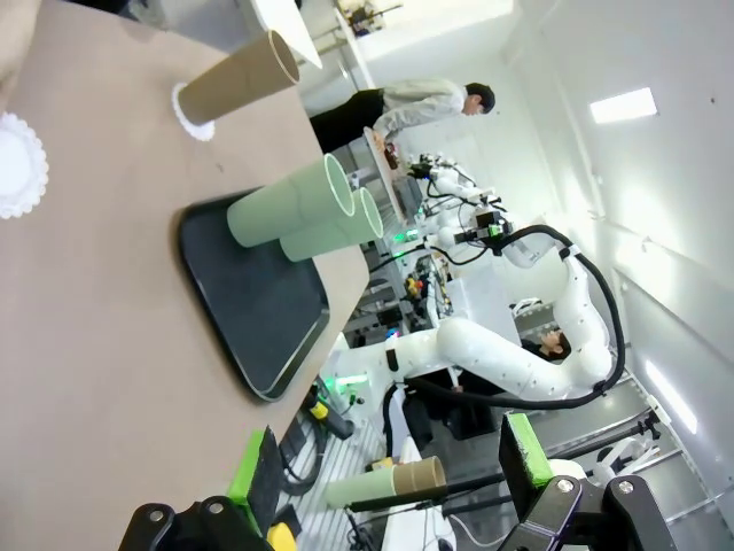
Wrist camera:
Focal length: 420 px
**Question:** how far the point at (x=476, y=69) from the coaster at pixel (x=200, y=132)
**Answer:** Around 4.95 m.

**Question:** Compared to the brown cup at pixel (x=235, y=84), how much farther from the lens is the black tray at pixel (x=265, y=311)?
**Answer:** 0.09 m farther.

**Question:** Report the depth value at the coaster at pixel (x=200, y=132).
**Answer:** That's 0.54 m.

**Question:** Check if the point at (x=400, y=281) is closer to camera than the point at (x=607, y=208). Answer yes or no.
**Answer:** yes

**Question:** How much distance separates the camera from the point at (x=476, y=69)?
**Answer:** Estimated at 4.57 m.

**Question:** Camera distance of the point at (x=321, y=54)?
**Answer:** Looks like 3.52 m.

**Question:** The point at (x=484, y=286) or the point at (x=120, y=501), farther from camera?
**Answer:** The point at (x=484, y=286) is deeper.

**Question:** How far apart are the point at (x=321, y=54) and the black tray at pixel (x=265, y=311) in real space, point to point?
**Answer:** Estimated: 3.68 m.

